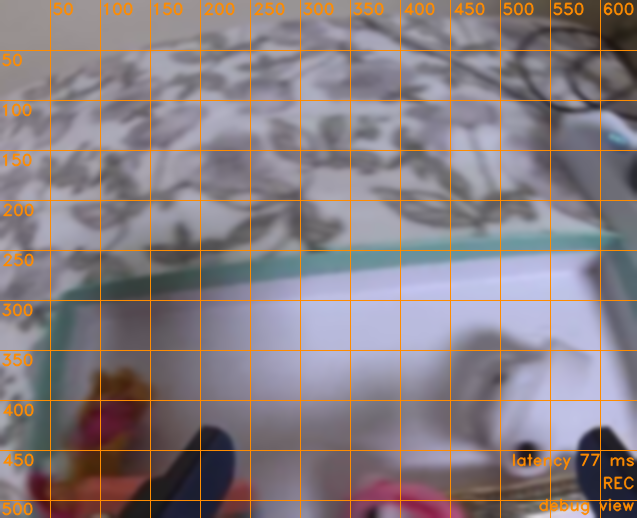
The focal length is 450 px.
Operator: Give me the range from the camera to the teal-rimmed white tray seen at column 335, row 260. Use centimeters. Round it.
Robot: 21 cm
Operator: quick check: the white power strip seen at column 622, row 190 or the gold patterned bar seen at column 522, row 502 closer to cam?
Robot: the gold patterned bar
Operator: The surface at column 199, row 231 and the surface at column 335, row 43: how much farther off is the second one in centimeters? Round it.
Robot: 11 cm
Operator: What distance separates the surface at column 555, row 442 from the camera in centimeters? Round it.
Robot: 13 cm
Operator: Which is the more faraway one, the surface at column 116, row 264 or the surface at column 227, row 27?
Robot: the surface at column 227, row 27
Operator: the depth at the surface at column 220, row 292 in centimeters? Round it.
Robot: 22 cm
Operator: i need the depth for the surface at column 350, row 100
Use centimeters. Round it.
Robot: 32 cm
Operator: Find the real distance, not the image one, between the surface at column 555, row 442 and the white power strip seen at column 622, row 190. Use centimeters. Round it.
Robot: 16 cm
